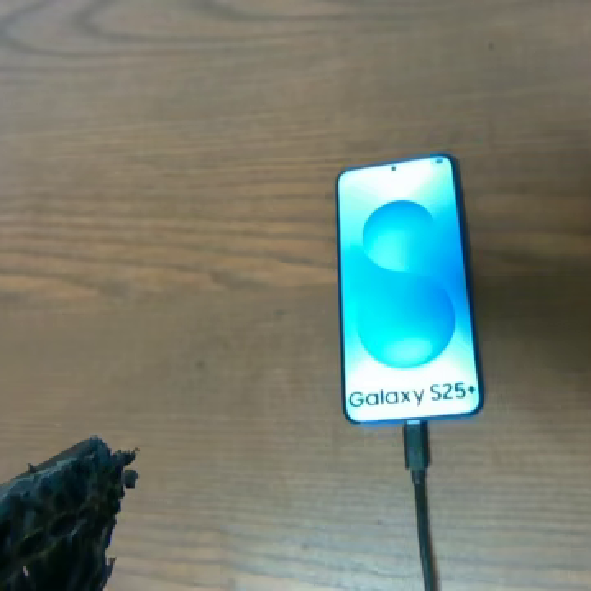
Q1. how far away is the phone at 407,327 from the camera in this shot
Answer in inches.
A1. The camera is 11.6 inches from the phone at 407,327.

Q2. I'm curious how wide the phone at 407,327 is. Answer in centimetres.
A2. 7.4 centimetres or so.

